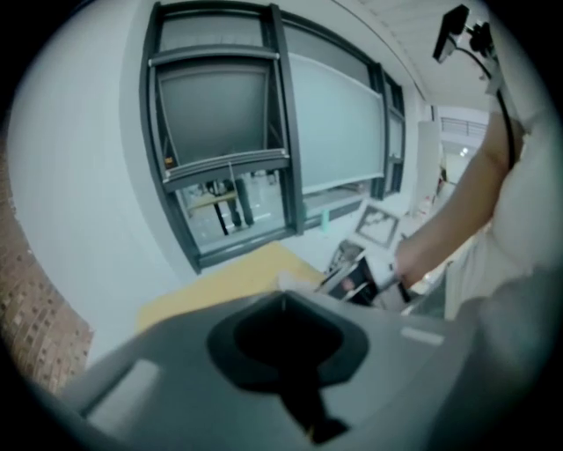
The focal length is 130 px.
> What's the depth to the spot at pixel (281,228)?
The camera is 124.1 cm from the spot at pixel (281,228).
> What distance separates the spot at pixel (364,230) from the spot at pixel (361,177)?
They're about 170.5 cm apart.
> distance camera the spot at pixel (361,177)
I'd estimate 146.3 cm.
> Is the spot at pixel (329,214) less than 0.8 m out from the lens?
No
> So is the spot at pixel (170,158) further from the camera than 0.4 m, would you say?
Yes
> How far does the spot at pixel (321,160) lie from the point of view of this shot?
It's 112.0 cm away.
